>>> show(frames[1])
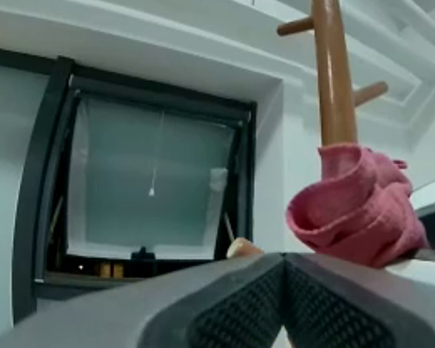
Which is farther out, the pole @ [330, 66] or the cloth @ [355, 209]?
pole
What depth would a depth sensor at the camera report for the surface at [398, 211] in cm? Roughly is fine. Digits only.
11
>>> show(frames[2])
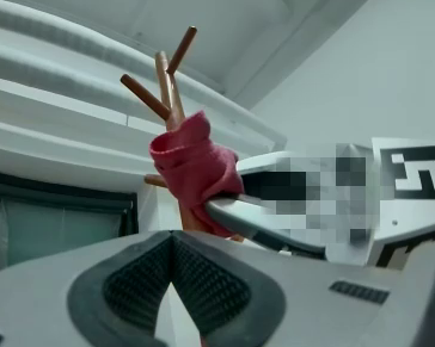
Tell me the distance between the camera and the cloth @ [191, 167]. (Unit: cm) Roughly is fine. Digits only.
13
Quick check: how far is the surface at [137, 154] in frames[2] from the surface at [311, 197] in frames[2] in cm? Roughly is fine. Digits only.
100
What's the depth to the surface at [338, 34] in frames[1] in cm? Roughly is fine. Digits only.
19
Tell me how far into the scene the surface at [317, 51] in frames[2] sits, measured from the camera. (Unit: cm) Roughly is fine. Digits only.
132
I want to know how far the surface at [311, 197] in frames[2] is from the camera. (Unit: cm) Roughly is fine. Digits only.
15
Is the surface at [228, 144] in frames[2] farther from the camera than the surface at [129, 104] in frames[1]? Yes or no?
Yes.
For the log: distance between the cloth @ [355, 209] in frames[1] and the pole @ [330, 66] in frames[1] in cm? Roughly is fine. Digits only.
14
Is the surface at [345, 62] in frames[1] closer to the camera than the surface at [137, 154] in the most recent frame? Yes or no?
Yes.
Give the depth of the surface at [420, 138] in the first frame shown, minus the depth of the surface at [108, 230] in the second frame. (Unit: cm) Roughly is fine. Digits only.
20
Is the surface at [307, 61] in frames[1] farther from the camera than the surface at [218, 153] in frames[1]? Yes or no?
No.
